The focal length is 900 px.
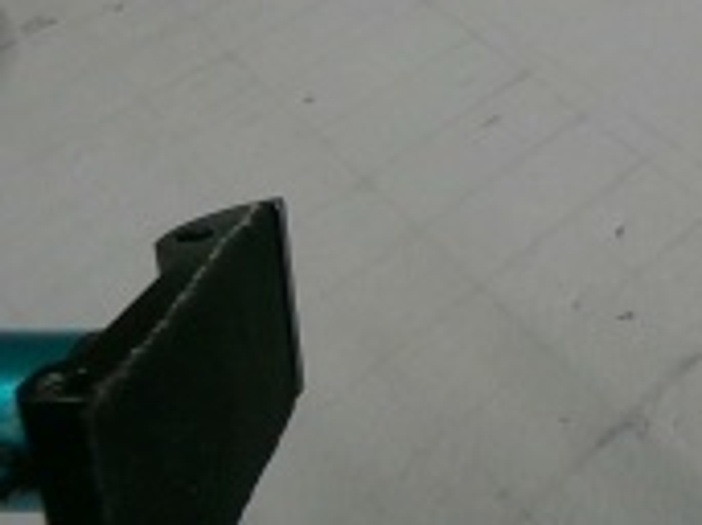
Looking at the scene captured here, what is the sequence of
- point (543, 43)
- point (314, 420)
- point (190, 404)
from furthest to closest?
1. point (543, 43)
2. point (314, 420)
3. point (190, 404)

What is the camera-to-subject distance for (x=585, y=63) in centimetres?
20.5

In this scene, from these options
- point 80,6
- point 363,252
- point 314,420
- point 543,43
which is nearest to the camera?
point 314,420

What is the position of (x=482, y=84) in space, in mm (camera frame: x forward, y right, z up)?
(207, 31, 42)

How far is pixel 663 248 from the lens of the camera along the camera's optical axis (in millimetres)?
170

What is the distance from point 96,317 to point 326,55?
0.083 metres

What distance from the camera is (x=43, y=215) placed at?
0.682 feet

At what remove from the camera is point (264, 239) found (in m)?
0.102

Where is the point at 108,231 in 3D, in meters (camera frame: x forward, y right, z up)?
(0.201, -0.049, 0.007)

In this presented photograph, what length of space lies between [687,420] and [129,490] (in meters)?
0.105

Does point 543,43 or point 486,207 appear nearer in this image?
point 486,207

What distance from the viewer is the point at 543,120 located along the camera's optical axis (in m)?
0.197

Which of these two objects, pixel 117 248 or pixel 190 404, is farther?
pixel 117 248

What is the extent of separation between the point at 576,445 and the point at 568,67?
0.096 meters

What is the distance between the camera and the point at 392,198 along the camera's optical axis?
192 mm

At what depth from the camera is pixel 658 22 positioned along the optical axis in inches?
8.21

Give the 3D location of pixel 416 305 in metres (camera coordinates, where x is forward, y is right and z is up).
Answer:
(0.174, 0.013, -0.008)

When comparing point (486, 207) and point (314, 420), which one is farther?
point (486, 207)

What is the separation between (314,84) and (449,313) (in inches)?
2.98

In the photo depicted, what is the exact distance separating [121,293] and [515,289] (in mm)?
78

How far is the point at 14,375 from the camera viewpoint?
0.082m

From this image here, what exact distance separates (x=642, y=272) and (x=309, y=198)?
0.072 metres

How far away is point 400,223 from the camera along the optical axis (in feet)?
0.614
